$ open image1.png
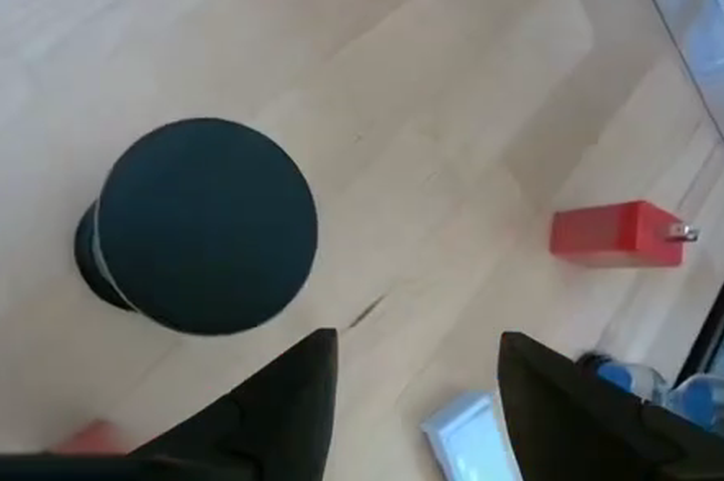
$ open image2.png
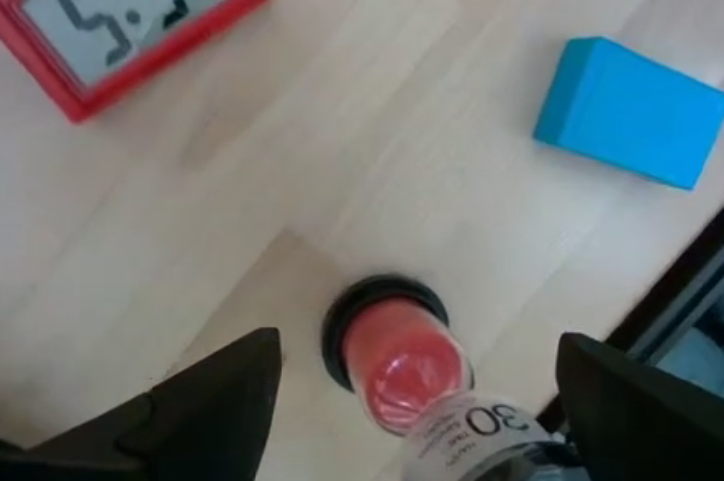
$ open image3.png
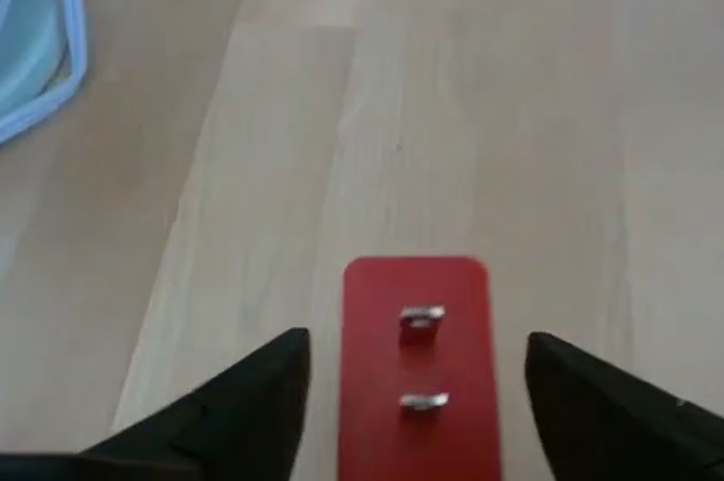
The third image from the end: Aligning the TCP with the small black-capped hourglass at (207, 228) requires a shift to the left.
